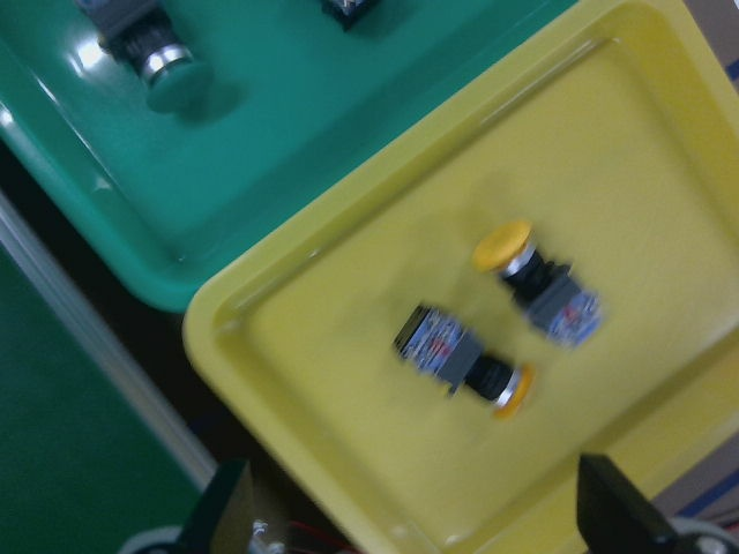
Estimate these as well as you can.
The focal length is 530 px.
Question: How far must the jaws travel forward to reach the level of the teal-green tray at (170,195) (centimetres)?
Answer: Around 14.8 cm to go.

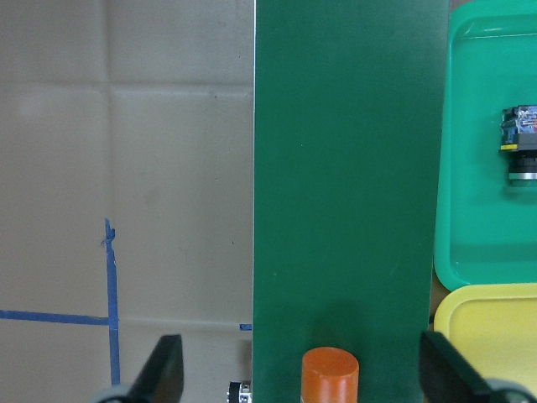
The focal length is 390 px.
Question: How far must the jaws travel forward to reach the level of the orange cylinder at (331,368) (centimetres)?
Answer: Around 14.5 cm to go.

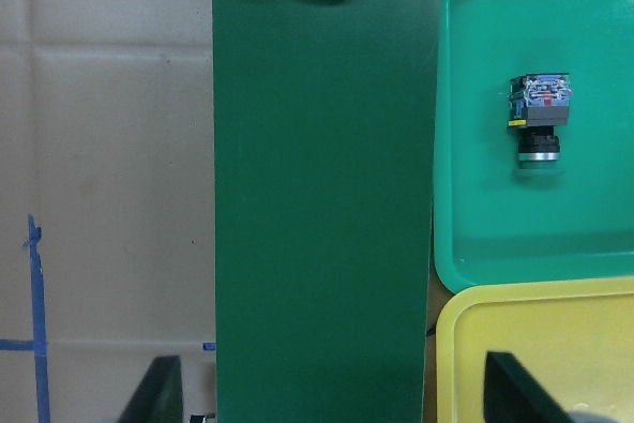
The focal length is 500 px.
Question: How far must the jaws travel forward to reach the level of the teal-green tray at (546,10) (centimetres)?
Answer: Around 24.7 cm to go.

